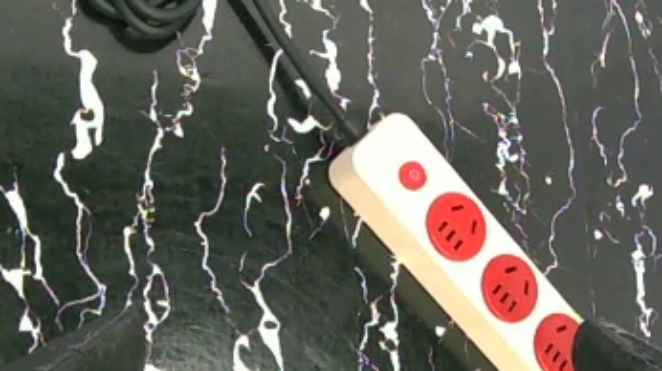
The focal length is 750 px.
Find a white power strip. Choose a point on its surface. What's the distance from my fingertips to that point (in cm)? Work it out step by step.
Where the fingertips would meet: at (360, 341), depth ≈ 14.9 cm
White power strip: at (395, 178), depth ≈ 37.8 cm
Ahead = object depth - fingertip depth = 37.8 - 14.9 = 22.9 cm
Right of the fingertips ≈ 1.5 cm
Down from the fingertips ≈ -5.2 cm
Straight-line distance = √(ahead² + right² + down²) = √(22.9² + 1.5² + (-5.2)²) = 23.5 cm
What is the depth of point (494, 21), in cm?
46.9
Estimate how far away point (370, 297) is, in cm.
39.4
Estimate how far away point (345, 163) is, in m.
0.379
